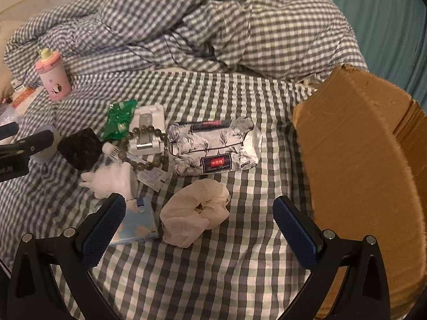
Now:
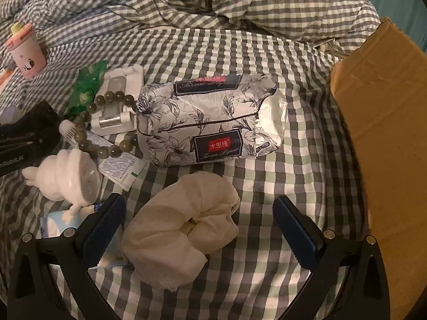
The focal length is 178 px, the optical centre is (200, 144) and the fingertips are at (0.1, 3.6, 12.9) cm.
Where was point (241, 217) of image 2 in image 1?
[232, 208]
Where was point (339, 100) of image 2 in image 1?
[298, 131]
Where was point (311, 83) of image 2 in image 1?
[289, 116]
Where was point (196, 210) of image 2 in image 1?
[203, 199]
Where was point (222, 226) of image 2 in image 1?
[219, 209]
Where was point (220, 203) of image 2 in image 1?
[217, 196]
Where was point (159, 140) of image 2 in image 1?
[181, 159]
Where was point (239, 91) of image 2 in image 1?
[230, 129]
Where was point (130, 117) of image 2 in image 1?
[158, 144]
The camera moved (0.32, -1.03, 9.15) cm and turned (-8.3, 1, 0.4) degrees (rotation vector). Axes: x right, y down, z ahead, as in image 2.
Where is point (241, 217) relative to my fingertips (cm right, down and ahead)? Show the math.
Match in image 1: (232, 208)
Lens distortion: small
Corrected for the turn = (232, 208) rotated by (8.3, -1, -0.4) degrees = (228, 180)
Shift in y = 180 − 217 = -37 px
Pixels from centre = 180 − 144 = 36 px
Depth = (focal length × move down − pixels from centre × move ahead) / shift = (178 × (-1.03) − 36 × 9.15) / (-37) = (-183.34 − 329.4) / (-37) = -512.74 / (-37) = 13.9 cm
Right of the camera ≈ 3.5 cm
Down from the camera ≈ 6.1 cm
Offset = (right, down, depth) − fingertips = (3.5, 6.1, 13.9) − (0.1, 3.6, 12.9) = (3.4, 2.5, 1.0) cm
Would closing now pinch that exact spot? no
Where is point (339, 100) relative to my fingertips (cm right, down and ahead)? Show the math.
Match in image 1: (298, 131)
Lens distortion: too large to triangulate
Depth ≈ 12.1 cm
Right of the camera ≈ 12.6 cm
Down from the camera ≈ -4.0 cm
Offset = (right, down, depth) − fingertips = (12.6, -4.0, 12.1) − (0.1, 3.6, 12.9) = (12.5, -7.6, -0.8) cm
Would closing now pinch that exact spot? no
